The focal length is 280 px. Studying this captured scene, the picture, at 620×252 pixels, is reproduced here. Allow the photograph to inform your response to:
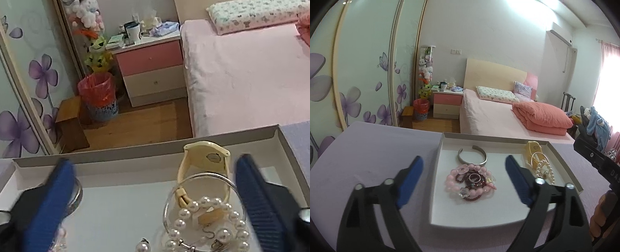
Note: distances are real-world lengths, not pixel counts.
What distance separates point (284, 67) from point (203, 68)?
0.364 m

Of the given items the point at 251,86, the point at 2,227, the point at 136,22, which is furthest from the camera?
the point at 136,22

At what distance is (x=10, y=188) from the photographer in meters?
0.322

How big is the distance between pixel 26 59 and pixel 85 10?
578 mm

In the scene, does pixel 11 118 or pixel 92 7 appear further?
pixel 92 7

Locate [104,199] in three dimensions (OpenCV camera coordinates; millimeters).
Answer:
(-53, 79, 295)

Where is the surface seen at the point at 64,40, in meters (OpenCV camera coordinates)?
(-0.707, -0.649, 2.068)

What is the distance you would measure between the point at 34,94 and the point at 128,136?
0.624 meters

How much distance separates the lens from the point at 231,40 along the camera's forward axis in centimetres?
145.4

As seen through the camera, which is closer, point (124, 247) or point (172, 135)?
point (124, 247)

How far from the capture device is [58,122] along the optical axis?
1.688 metres

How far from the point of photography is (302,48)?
3.888 ft

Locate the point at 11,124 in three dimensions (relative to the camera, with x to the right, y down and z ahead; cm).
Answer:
(-74.9, 1.4, 135.8)

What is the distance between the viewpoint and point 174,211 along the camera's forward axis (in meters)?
0.260

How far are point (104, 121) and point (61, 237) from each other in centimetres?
172.3

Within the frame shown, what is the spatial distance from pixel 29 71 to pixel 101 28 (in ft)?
2.183

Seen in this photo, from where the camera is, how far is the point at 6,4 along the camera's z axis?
1342 mm

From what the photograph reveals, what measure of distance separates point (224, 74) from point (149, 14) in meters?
0.976

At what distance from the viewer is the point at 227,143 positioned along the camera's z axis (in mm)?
290

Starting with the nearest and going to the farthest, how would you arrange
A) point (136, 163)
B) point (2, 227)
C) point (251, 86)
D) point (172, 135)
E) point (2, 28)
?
point (2, 227), point (136, 163), point (251, 86), point (2, 28), point (172, 135)

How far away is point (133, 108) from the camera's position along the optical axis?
2023 millimetres

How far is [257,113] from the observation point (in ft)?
2.905

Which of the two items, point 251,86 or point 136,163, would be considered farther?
point 251,86
